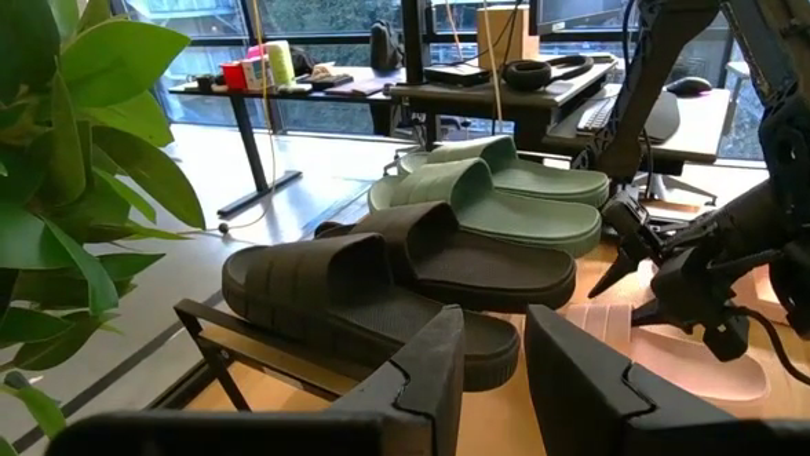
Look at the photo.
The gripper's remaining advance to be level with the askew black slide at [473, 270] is 25.4 cm.
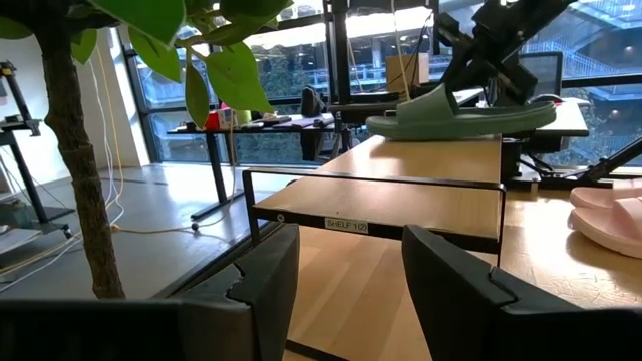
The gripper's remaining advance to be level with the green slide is 37.8 cm.
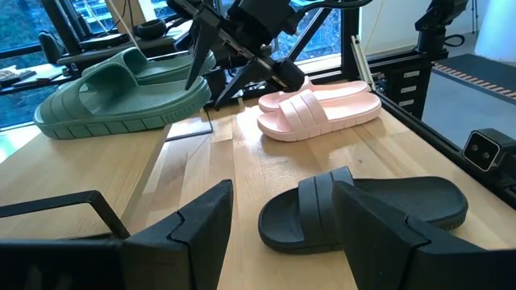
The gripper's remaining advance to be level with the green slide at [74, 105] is 20.5 cm.
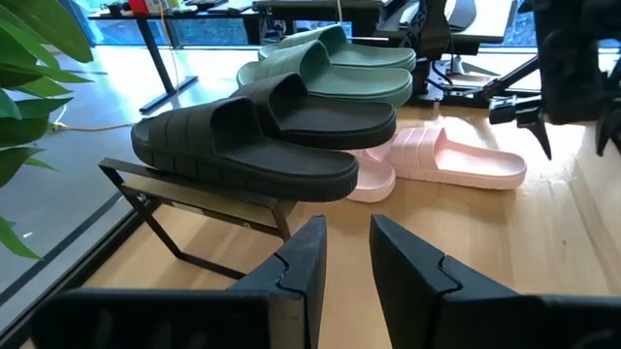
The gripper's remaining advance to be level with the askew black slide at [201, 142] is 16.5 cm.
